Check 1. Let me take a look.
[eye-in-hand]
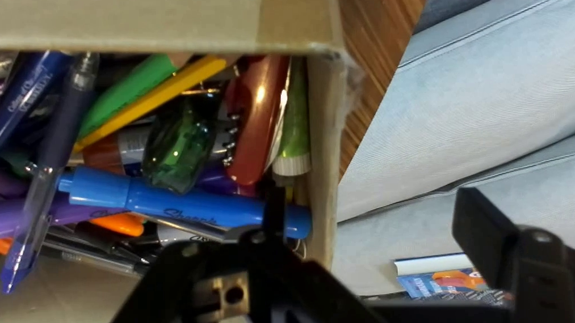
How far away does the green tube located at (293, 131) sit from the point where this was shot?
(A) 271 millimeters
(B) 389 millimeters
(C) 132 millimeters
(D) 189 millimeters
D
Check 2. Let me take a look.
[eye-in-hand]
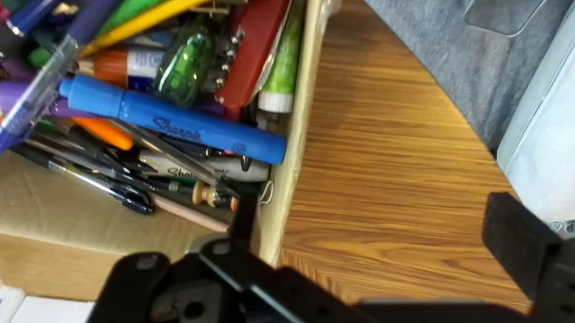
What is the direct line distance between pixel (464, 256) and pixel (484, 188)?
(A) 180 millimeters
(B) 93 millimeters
B
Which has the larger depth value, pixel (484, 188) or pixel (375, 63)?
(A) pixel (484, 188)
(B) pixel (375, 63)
A
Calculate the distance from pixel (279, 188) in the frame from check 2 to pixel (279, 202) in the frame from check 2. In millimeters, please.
11 millimeters
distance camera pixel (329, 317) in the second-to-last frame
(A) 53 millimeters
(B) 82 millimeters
B
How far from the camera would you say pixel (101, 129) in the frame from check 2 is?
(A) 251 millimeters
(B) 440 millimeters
A
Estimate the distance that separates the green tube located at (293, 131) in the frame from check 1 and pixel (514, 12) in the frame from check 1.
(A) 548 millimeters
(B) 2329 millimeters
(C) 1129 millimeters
A
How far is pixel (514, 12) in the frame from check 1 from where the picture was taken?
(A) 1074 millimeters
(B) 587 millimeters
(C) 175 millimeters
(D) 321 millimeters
B
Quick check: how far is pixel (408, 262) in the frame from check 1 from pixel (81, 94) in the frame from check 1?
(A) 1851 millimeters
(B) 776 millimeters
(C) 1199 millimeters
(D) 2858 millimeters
B
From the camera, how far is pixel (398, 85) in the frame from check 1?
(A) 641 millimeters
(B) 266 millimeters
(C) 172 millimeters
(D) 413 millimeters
A
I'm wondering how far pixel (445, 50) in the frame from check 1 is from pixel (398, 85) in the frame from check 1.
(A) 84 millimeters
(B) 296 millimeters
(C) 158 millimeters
A
